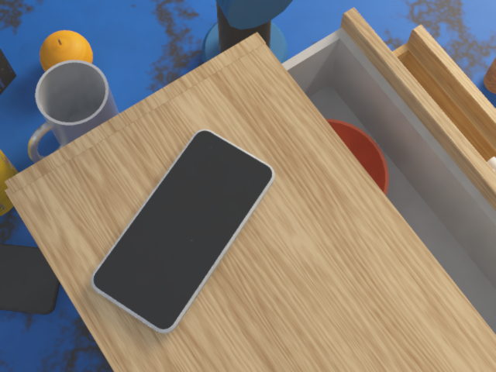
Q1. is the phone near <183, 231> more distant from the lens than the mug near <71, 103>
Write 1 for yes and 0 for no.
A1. 0

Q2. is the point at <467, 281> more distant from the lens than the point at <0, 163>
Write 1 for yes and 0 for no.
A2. 0

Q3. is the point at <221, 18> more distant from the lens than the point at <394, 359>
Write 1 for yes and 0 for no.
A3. 1

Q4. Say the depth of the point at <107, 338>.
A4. ~0.538 meters.

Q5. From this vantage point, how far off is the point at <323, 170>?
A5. ~0.583 meters.

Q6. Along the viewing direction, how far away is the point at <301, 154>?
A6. ~0.588 meters.

